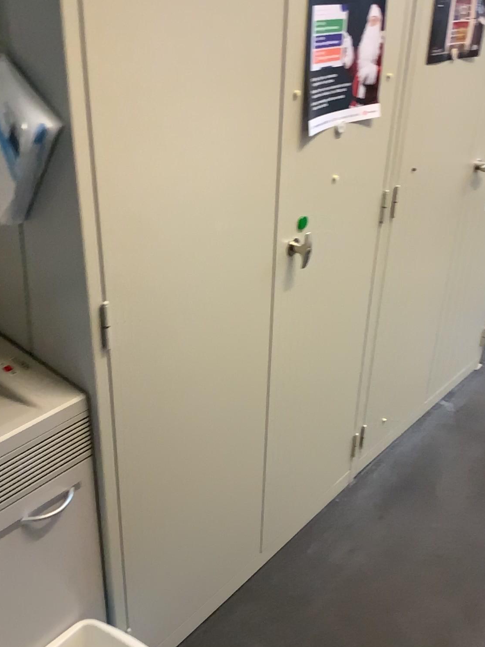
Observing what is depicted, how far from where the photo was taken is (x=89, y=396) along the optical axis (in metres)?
1.27

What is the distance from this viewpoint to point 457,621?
5.92 ft

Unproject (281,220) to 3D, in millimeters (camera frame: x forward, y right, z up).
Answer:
(1514, 86, 226)

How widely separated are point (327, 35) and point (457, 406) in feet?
5.68

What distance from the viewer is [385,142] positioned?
1.77m

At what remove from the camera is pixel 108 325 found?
122 cm

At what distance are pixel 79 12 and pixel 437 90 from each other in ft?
4.11

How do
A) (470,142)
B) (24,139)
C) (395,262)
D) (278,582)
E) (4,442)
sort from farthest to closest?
(470,142) → (395,262) → (278,582) → (4,442) → (24,139)

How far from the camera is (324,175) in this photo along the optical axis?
1573 mm

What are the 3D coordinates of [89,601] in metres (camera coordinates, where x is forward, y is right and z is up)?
(1.43, -0.31, -0.57)

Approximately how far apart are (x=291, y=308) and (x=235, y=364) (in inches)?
8.4

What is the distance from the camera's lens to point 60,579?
4.42ft

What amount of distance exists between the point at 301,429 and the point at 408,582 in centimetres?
52

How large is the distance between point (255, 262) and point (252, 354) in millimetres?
229

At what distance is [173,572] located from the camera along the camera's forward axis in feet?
5.37

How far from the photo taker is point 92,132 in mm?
1054

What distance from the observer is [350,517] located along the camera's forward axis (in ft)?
7.03

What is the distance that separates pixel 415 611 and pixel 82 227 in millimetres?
1366

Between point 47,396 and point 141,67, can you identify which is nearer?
point 141,67

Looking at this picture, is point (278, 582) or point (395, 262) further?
point (395, 262)

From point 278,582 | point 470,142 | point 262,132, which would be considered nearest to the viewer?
point 262,132

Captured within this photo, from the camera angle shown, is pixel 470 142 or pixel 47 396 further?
pixel 470 142

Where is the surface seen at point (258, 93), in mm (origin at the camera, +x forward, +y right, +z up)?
(1318, 31, 440)
